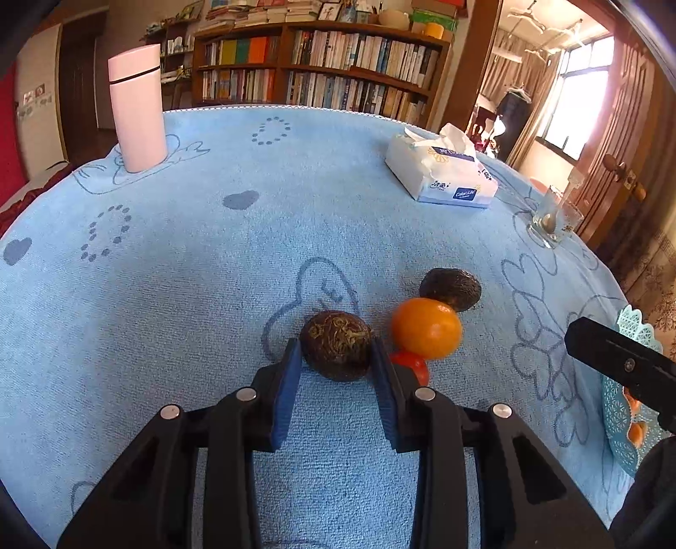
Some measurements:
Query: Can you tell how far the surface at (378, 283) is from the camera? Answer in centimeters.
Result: About 18.0 centimeters.
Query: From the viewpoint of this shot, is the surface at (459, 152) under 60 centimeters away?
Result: Yes.
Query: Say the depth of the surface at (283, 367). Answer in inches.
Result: About 3.7 inches.
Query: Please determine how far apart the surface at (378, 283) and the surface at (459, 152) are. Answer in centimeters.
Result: About 22.3 centimeters.
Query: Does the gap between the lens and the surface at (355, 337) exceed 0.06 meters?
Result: Yes.
